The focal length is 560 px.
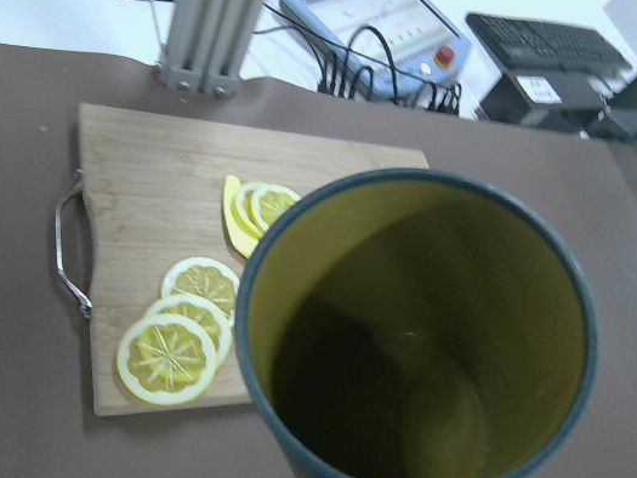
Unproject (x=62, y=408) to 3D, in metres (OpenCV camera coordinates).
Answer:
(-0.150, 0.099, 0.334)

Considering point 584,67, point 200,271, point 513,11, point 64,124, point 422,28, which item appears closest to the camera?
point 200,271

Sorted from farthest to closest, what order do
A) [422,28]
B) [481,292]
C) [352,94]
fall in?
[422,28], [352,94], [481,292]

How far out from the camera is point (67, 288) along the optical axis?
0.374 meters

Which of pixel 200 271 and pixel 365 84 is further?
pixel 365 84

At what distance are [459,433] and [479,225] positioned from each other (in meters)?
0.078

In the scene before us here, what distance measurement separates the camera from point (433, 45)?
0.915m

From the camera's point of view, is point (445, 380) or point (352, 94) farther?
point (352, 94)

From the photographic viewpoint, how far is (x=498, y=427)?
6.89 inches

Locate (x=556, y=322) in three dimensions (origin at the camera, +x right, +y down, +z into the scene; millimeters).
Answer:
(61, 21, 142)

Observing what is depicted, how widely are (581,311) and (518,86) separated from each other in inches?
34.26

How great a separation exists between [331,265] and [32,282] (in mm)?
274

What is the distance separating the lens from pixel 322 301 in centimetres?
18.3

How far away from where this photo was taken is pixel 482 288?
167 millimetres

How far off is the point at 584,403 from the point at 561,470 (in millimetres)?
407

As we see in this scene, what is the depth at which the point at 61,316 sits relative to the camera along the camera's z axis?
364 mm

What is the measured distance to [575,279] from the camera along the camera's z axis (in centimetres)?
13.3

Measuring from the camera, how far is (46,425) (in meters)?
0.326

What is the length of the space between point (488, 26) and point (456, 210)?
102.0 cm

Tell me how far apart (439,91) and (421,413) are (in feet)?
2.510

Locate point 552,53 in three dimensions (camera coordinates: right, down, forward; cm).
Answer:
(46.6, -36.8, 111.8)

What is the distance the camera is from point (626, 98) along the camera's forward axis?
0.875 meters

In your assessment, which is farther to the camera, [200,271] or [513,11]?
[513,11]
